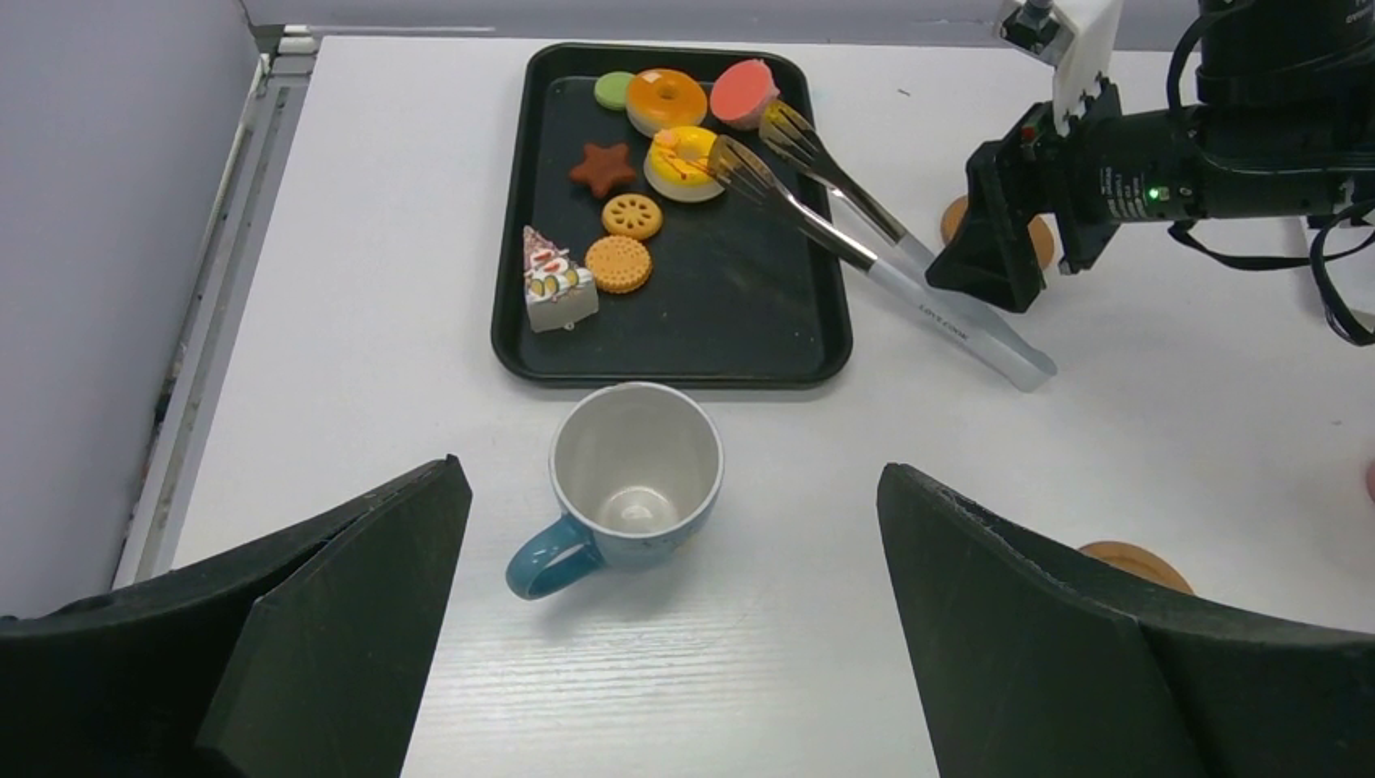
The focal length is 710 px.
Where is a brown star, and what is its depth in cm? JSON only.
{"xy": [603, 170], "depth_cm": 54.1}
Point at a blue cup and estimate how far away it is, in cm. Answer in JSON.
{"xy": [638, 457], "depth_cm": 39.5}
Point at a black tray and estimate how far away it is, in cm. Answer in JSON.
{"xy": [732, 323], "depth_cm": 49.9}
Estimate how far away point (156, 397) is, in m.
0.46
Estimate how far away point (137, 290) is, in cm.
45.2
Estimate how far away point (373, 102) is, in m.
0.57
